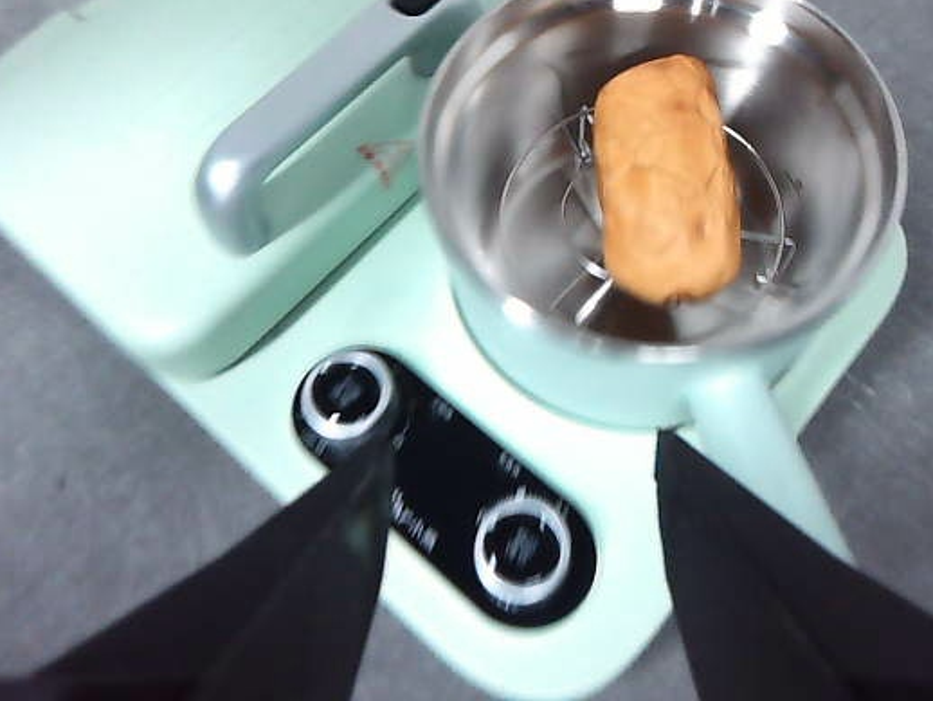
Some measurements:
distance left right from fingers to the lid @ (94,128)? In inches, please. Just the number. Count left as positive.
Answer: +6.9
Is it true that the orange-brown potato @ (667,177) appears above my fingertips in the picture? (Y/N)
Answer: Y
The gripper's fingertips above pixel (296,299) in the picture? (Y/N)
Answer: N
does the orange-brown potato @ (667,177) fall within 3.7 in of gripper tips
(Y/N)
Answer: N
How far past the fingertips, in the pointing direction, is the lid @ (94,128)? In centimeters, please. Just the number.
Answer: 22.8
